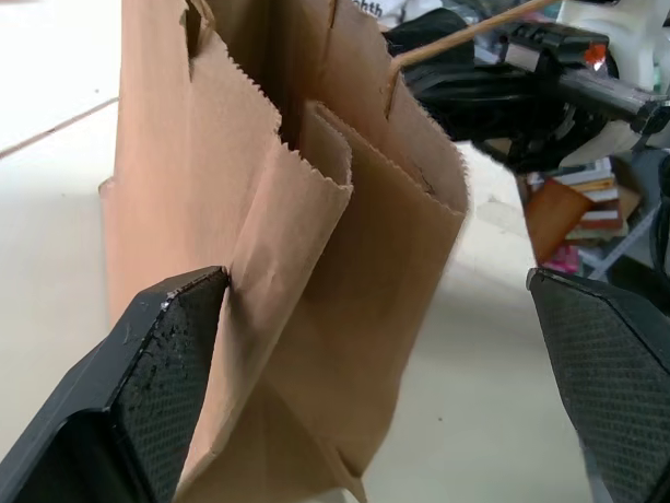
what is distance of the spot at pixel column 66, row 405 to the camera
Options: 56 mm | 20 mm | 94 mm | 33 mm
56 mm
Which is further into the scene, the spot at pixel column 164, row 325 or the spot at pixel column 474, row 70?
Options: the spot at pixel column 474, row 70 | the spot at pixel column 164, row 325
the spot at pixel column 474, row 70
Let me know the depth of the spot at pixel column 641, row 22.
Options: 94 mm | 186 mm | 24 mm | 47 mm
186 mm
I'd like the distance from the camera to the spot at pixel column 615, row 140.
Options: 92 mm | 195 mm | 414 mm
195 mm
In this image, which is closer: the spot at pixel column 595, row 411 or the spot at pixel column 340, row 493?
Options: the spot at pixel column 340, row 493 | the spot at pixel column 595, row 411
the spot at pixel column 595, row 411
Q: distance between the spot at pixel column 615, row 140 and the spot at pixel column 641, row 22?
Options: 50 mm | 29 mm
50 mm
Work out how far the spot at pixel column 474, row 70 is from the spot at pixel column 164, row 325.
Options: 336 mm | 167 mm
167 mm
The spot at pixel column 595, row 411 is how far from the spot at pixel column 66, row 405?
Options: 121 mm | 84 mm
84 mm
